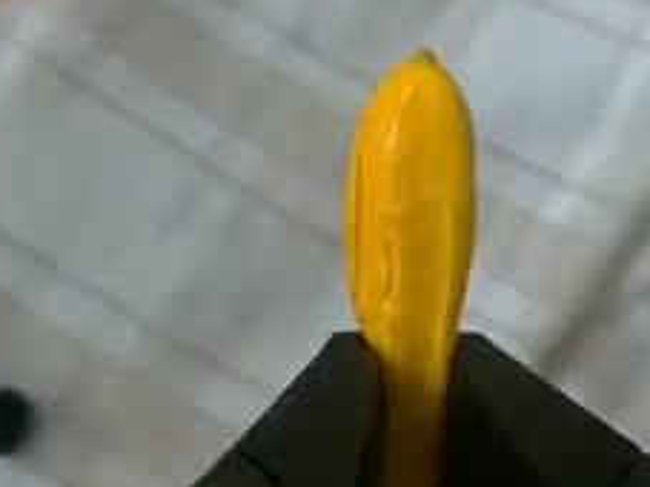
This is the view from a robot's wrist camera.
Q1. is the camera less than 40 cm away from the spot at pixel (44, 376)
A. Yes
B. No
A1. A

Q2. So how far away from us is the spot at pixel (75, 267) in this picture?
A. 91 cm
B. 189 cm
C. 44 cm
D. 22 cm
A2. D

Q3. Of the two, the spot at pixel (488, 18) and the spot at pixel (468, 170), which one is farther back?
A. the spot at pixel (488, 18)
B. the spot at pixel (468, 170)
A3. A

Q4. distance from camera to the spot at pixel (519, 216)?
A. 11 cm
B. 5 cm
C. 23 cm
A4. C

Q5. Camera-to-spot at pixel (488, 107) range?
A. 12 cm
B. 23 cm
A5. B

